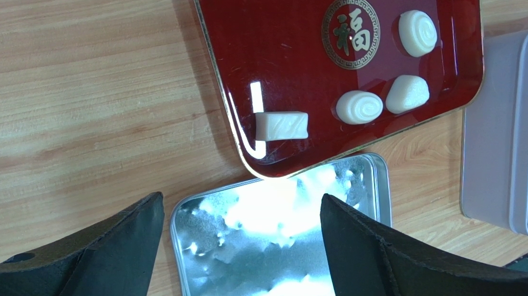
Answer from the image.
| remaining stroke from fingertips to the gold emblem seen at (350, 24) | 15.5 centimeters. |
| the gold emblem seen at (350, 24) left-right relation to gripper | Right. |
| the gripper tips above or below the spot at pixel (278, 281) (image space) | Above. |
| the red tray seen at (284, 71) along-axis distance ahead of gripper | 11.6 centimeters. |
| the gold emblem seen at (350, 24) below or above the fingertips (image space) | Above. |
